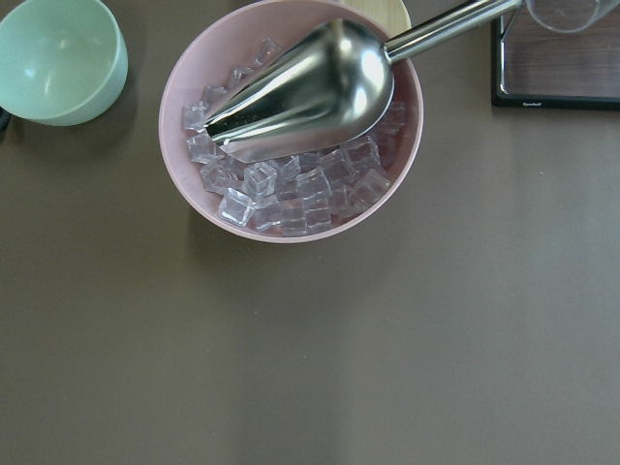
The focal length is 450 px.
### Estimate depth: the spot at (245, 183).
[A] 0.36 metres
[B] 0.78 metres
A

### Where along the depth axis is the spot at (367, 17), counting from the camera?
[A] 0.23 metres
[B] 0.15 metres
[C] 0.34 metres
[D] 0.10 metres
C

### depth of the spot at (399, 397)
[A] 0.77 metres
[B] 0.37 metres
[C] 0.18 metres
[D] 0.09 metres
B

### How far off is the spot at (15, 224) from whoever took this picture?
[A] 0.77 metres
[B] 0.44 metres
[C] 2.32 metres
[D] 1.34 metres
B

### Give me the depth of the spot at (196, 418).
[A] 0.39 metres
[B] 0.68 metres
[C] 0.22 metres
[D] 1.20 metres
A

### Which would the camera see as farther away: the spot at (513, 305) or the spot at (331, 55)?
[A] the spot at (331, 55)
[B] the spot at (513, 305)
B

